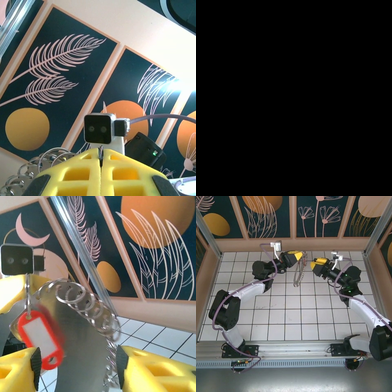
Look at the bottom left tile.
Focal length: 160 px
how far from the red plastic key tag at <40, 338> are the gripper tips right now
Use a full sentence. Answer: The separation between the fingertips and the red plastic key tag at <40, 338> measures 1.6 inches.
